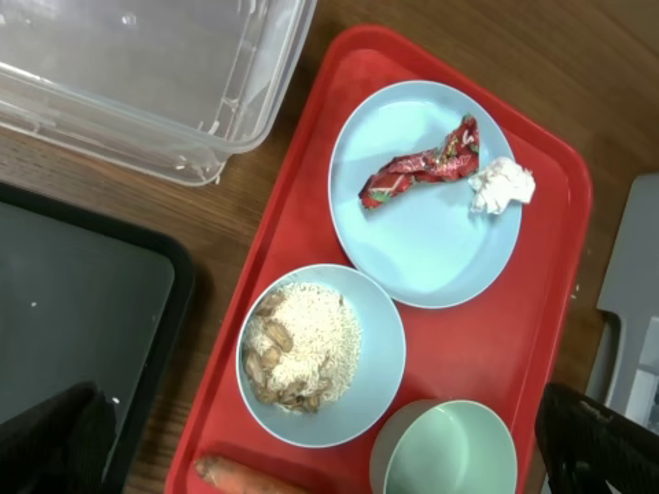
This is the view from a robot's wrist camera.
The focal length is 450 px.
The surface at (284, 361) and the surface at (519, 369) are 0.235 metres apart.
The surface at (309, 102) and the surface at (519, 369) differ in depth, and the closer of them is the surface at (309, 102).
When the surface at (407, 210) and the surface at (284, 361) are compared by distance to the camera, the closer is the surface at (284, 361).
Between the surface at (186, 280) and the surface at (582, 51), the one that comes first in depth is the surface at (186, 280).
